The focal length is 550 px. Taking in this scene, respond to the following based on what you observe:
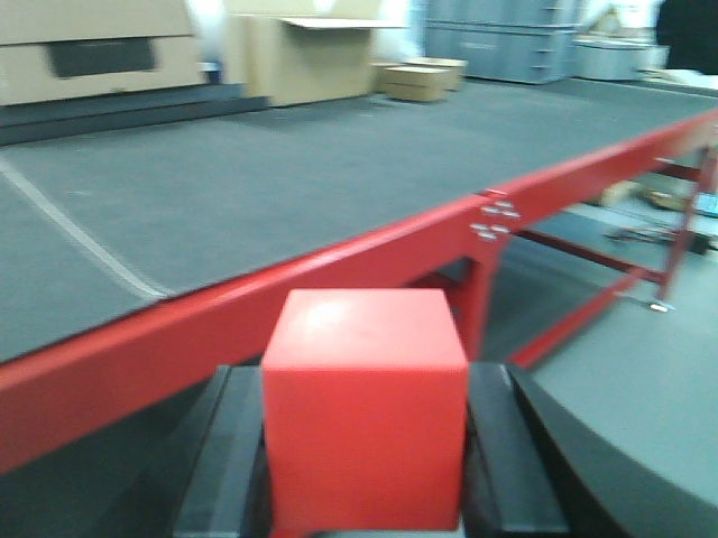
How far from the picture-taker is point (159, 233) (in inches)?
32.15

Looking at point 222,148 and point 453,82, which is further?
point 453,82

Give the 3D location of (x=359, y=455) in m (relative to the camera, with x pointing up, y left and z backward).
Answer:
(-0.036, 0.000, -0.099)

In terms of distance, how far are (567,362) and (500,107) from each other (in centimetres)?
87.5

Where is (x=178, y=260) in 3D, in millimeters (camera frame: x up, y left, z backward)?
(-14, 241, -737)

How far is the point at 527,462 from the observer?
0.297 feet

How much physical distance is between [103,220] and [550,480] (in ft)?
2.913

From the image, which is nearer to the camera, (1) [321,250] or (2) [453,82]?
(1) [321,250]

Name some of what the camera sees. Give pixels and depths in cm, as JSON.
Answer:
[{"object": "magnetic block", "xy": [365, 410], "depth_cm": 9.4}]

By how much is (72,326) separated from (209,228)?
28.9 centimetres

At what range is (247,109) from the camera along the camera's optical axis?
164.1 centimetres

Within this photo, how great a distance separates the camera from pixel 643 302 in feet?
7.407

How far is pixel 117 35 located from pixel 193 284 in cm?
99.1

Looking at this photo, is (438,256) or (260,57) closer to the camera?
(438,256)

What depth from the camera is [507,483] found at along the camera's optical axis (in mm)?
100

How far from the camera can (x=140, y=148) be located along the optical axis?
123.0 centimetres

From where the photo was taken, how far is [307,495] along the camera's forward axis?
0.332 ft

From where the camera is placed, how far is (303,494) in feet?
0.331
